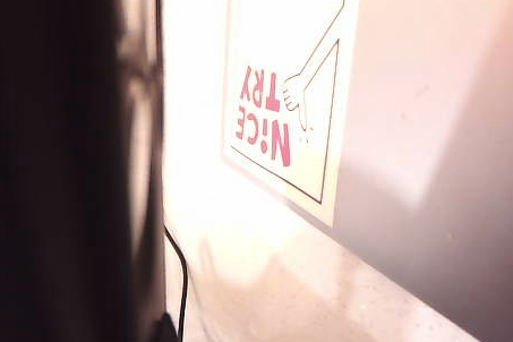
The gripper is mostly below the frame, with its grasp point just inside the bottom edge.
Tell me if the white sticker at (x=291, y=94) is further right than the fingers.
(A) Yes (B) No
(A) Yes
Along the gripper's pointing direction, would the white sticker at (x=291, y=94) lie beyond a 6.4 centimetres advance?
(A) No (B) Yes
(B) Yes
